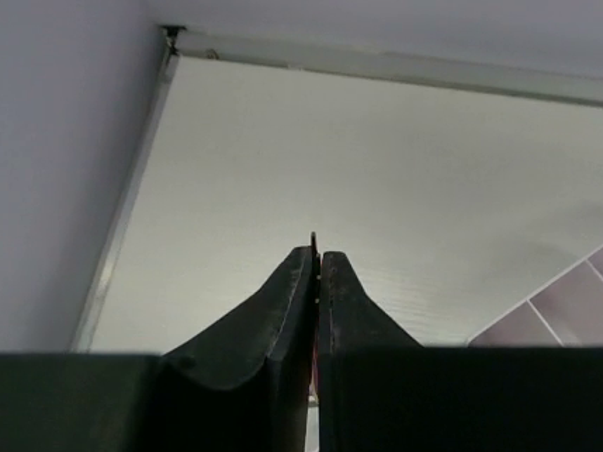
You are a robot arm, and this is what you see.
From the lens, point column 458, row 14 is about 0.407m away.
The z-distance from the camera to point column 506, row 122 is 0.428m.
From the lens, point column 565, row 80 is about 0.436m away.
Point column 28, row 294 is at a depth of 0.398m.
